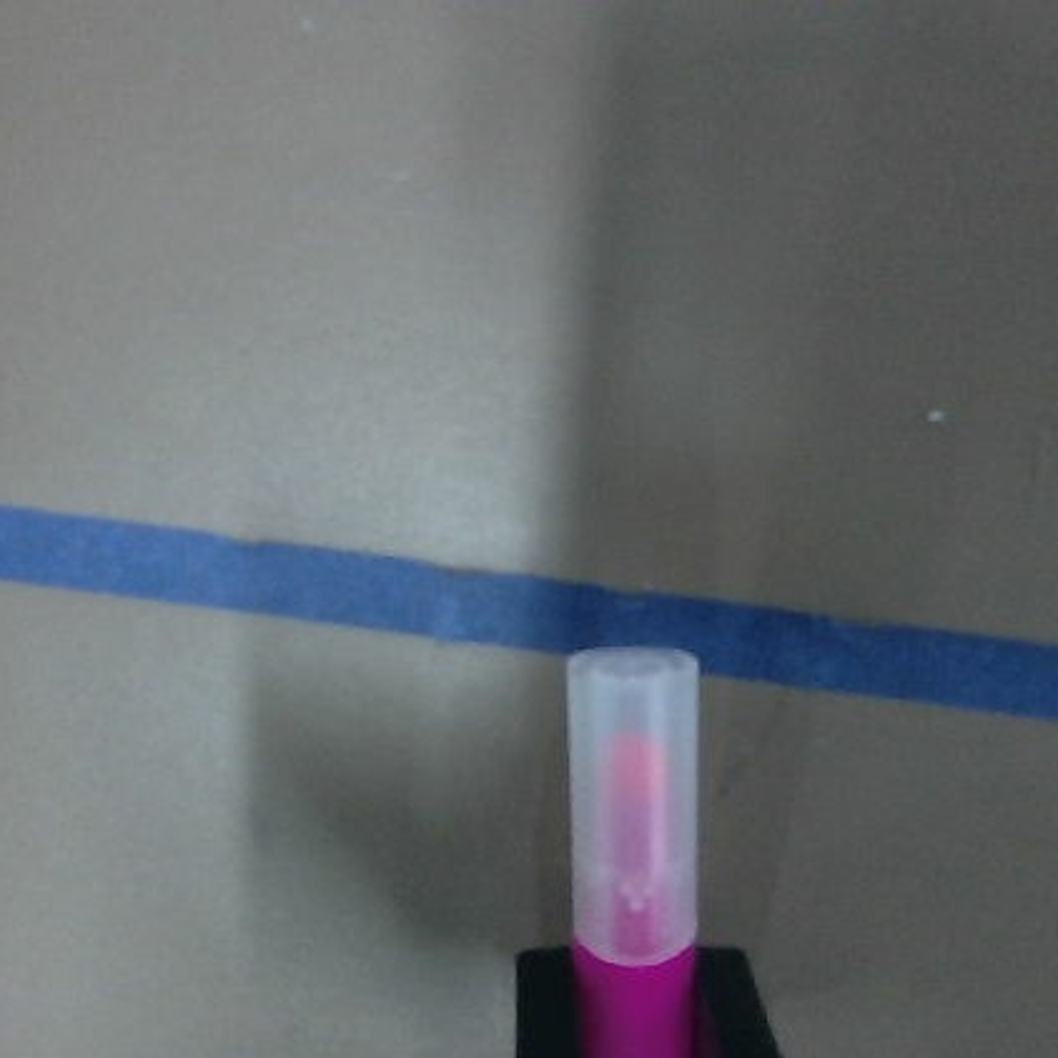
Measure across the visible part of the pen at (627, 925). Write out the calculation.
Physical span ≈ 1.5 cm
Opposite edges: (575, 925), (695, 925)
Apparent span = 695 − 575 = 120 px
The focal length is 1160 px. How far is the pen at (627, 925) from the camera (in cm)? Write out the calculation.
Depth = focal length × physical span / apparent span = 1160 × 1.5 / 120 = 14.5 cm
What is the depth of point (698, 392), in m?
0.143
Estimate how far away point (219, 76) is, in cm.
13.7
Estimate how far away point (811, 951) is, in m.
0.158
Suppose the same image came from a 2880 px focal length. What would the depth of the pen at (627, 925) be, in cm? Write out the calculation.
Depth = focal length × physical span / apparent span = 2880 × 1.5 / 120 = 36.0 cm
